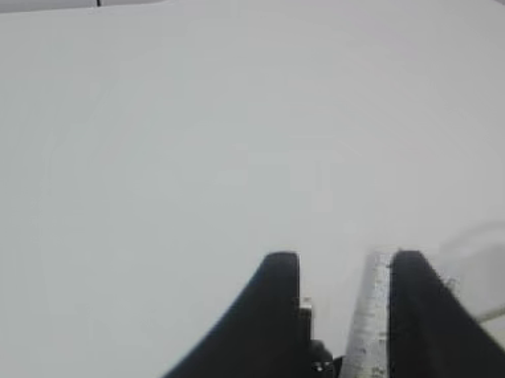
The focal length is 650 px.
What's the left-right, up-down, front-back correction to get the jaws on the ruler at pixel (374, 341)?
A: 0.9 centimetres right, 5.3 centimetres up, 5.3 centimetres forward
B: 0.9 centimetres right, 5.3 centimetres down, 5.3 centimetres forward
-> B
